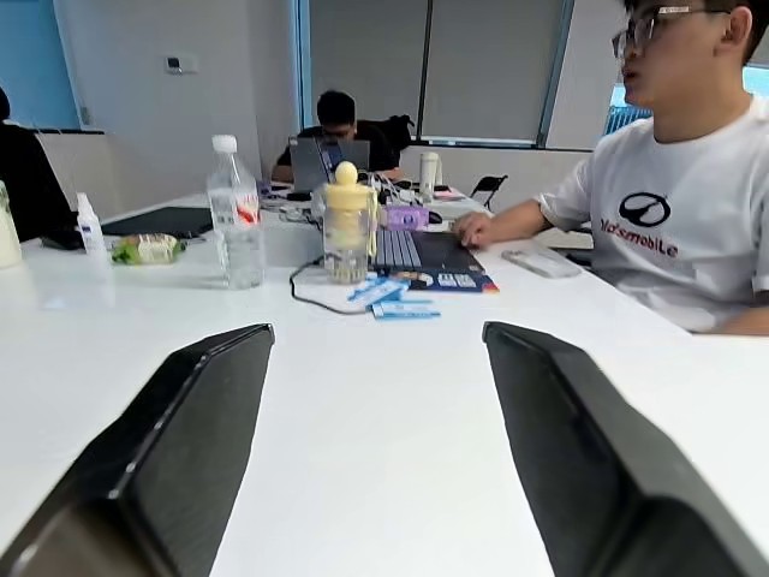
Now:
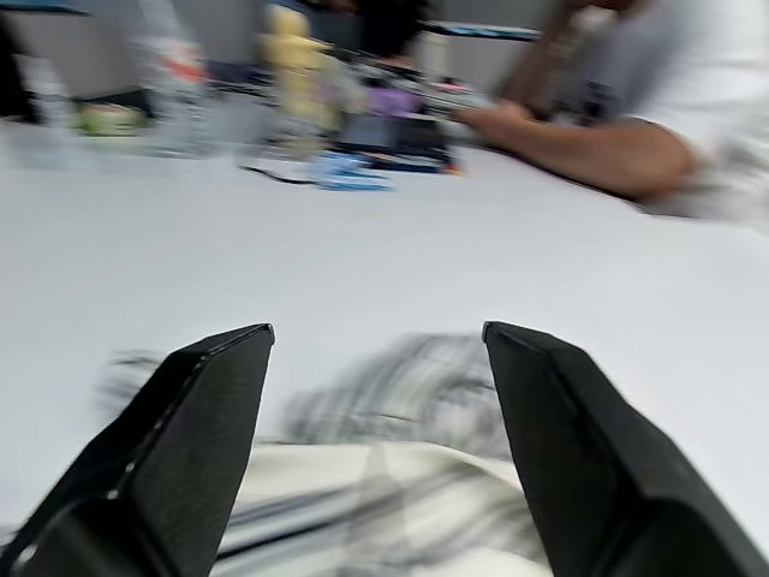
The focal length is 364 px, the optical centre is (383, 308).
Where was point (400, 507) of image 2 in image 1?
out of view
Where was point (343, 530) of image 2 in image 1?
out of view
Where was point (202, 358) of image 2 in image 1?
on the gripper
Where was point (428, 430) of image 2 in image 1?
out of view
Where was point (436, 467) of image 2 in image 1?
out of view
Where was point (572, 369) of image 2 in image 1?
on the gripper
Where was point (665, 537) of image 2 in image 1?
on the gripper
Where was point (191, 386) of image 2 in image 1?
on the gripper
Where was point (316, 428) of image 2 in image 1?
out of view
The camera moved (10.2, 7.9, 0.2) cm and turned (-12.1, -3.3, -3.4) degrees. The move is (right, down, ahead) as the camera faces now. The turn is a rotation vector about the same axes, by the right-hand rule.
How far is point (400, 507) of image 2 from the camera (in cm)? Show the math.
Same point in image 1: out of view, so can't triangulate
Estimated depth ≈ 17.3 cm
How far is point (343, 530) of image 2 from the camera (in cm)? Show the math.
Same point in image 1: out of view, so can't triangulate
Estimated depth ≈ 16.3 cm
